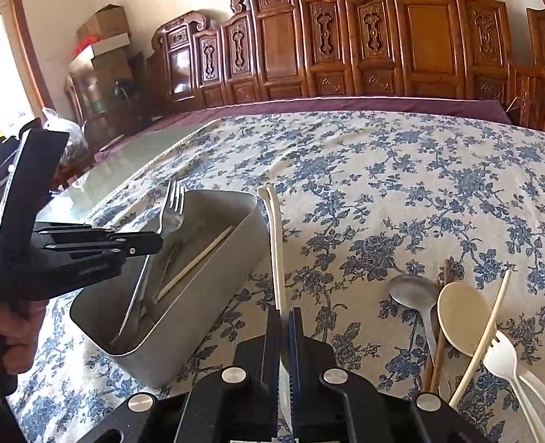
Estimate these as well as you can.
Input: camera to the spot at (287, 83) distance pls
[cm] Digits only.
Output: 134.7
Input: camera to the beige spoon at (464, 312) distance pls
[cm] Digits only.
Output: 17.5
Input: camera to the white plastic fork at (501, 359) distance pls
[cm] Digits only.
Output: 13.4
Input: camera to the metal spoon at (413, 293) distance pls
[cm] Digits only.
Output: 22.5
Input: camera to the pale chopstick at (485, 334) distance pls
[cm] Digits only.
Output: 15.7
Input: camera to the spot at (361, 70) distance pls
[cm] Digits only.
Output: 113.9
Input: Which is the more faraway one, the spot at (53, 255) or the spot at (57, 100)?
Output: spot at (57, 100)
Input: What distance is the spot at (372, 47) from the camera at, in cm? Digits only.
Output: 106.5
